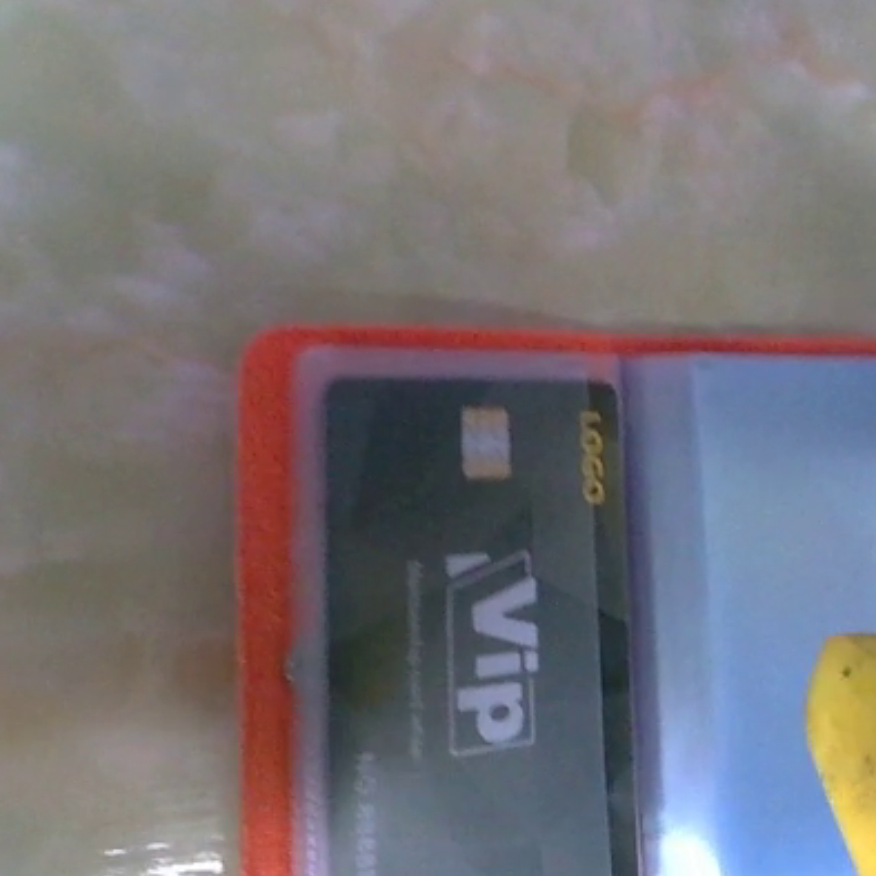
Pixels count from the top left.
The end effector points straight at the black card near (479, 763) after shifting 1.7 centimetres to the right and 4.9 centimetres down.
